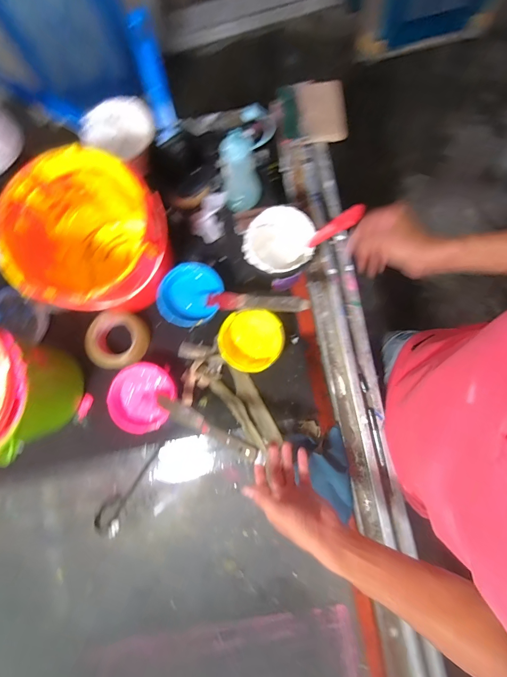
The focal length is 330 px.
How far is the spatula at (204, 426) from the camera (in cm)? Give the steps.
Edges: (158, 401), (264, 458)
True span: about 20.1 cm
Span in pixels = sqrt((264 - 158)^2 + (458 - 401)^2) = 120 px
Depth = focal length * true span / span in pixels = 330 * 20.1 / 120 = 55.3 cm
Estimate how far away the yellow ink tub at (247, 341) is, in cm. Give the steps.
Edges: (217, 341), (285, 341)
True span: about 13.3 cm
Span in pixels = 285 - 217 = 68 px
Depth = focal length * true span / span in pixels = 330 * 13.3 / 68 = 64.5 cm
